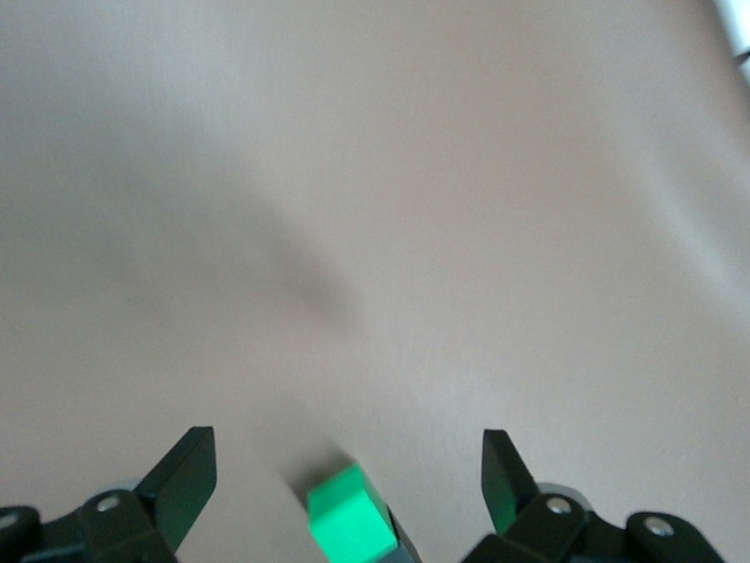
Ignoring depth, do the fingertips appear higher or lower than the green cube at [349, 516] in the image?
Higher
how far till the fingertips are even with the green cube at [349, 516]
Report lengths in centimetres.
Around 7.6 cm
